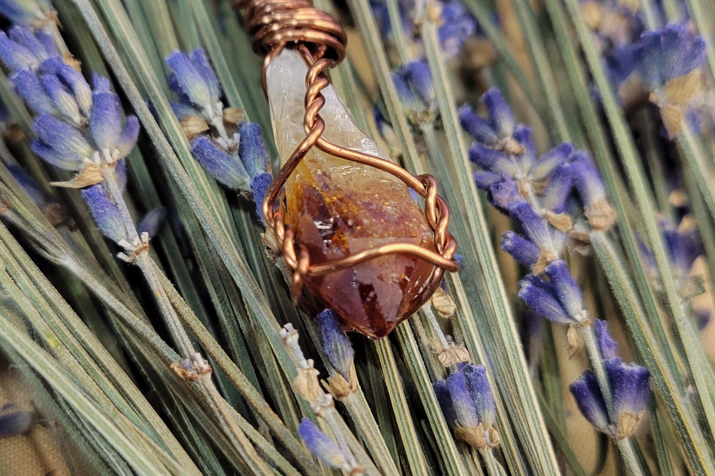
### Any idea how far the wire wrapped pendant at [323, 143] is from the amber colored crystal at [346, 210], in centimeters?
~0.6 cm

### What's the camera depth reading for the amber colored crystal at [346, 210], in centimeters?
~10.2 cm

